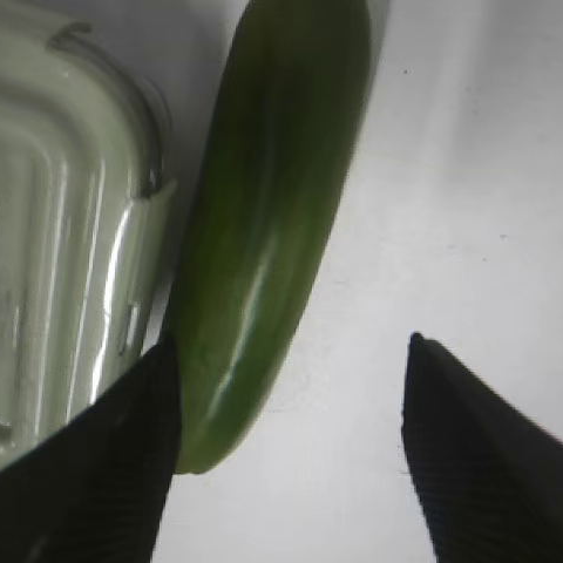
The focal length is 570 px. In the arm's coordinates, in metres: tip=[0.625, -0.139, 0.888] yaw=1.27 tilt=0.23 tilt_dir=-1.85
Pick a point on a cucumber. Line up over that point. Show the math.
Cucumber: pixel (270, 233)
Spot straight below the gripper: (344, 230)
Error right in the image ≈ -0.016 m
Error up in the image ≈ 0.013 m
Image right, in the arm's axes = (cos(yaw), sin(yaw)) = (cos(1.27), sin(1.27)) = (0.296, 0.955)
Image up, in the arm's axes = (-sin(yaw), cos(yaw)) = (-0.955, 0.296)
Move = error right × image right + error up × image up = -0.016 × (0.296, 0.955) + 0.013 × (-0.955, 0.296) = (-0.017, -0.011) m
New position = tip + move = (0.625, -0.139) + (-0.017, -0.011) = (0.608, -0.150) m
Length of the move = √((-0.017)² + (-0.011)²) = 0.02025 m
Lined up to begin with (within 0.02 m)? 0.02025 ≥ 0.02, so no
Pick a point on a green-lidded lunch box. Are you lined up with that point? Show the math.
Green-lidded lunch box: pixel (22, 233)
Spot straight below the gripper: (344, 230)
Error right in the image ≈ -0.079 m
Error up in the image ≈ 0.014 m
Image right, in the arm's axes = (cos(yaw), sin(yaw)) = (cos(1.27), sin(1.27)) = (0.296, 0.955)
Image up, in the arm's axes = (-sin(yaw), cos(yaw)) = (-0.955, 0.296)
Move = error right × image right + error up × image up = -0.079 × (0.296, 0.955) + 0.014 × (-0.955, 0.296) = (-0.037, -0.071) m
New position = tip + move = (0.625, -0.139) + (-0.037, -0.071) = (0.588, -0.210) m
Length of the move = √((-0.037)² + (-0.071)²) = 0.080 m
Lined up (within 0.02 m)? 0.080 ≥ 0.02, so no
